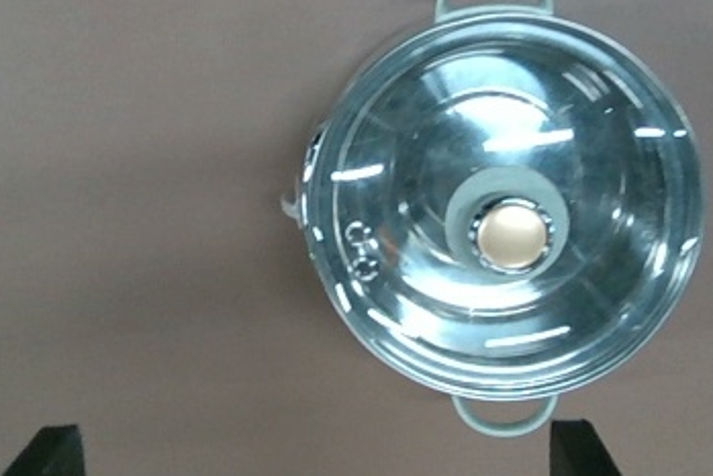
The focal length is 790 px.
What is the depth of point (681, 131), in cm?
48.4
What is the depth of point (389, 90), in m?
0.502
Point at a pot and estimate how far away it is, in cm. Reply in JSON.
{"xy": [495, 207], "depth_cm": 43.9}
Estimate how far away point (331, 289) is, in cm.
50.3
